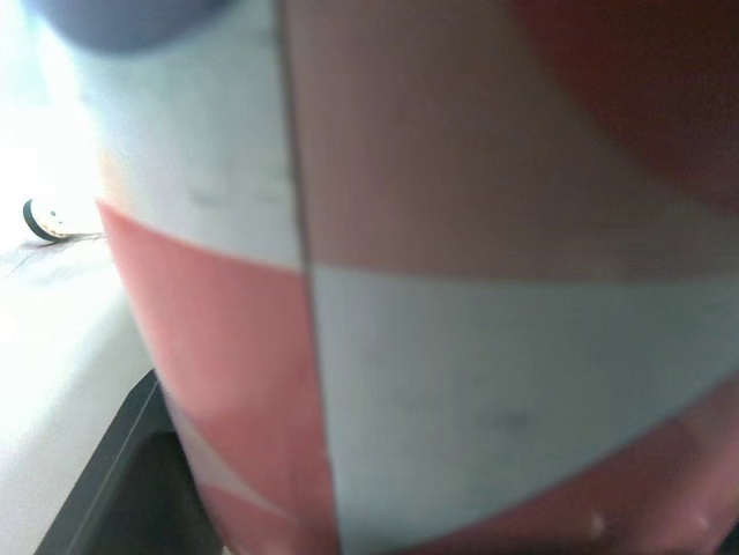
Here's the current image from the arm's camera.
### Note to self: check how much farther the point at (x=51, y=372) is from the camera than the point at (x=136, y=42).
Close to 3.5 inches.

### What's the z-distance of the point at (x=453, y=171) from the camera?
It's about 1.8 inches away.

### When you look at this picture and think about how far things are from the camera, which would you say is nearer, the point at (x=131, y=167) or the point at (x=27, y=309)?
The point at (x=131, y=167), it seems.

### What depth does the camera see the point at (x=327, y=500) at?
2.4 inches, roughly.

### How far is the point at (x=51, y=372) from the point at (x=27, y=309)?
Just about 2.0 inches.

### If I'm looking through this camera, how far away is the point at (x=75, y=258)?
8.1 inches or so.

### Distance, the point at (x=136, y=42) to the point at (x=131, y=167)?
Roughly 0.6 inches in a straight line.

